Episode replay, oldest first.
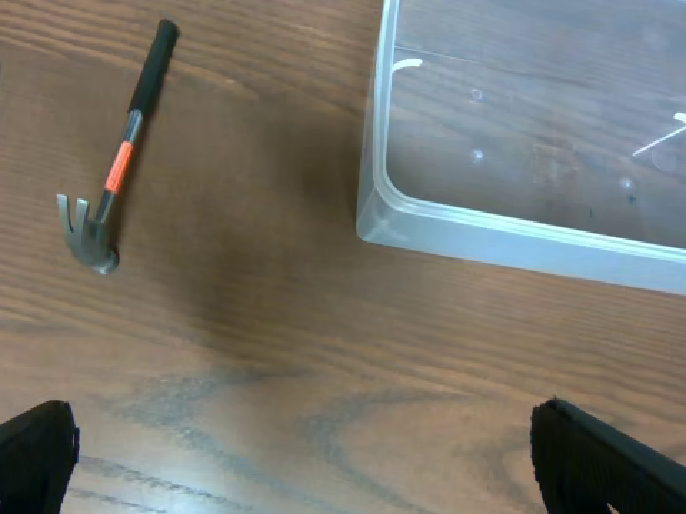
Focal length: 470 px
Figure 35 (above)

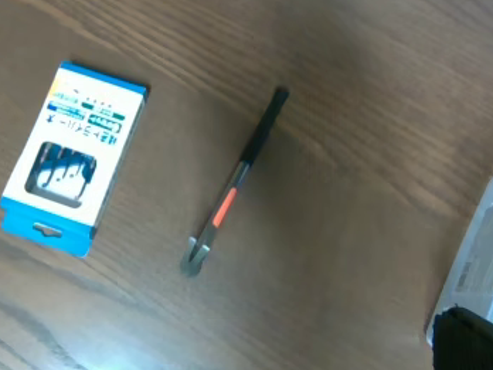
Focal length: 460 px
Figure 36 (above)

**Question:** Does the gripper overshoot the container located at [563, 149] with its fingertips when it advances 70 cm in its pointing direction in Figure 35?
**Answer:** Yes.

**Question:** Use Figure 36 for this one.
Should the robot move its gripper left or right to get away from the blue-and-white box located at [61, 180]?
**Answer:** right

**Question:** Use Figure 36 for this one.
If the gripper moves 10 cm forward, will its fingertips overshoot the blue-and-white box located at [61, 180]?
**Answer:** No.

